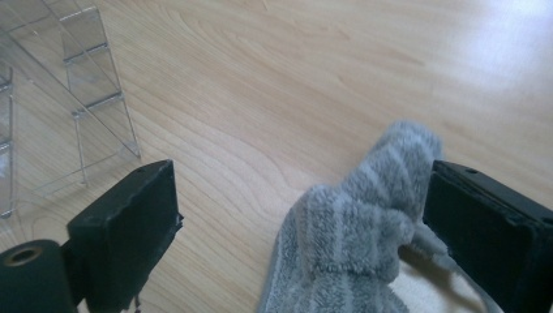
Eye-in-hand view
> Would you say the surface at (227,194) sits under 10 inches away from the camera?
Yep
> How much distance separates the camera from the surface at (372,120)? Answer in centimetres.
About 22.4 centimetres
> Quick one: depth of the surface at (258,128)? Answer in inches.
About 9.1 inches
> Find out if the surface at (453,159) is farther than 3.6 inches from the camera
Yep
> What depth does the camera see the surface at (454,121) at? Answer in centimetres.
About 21.7 centimetres
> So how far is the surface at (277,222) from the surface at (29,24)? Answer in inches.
About 15.2 inches
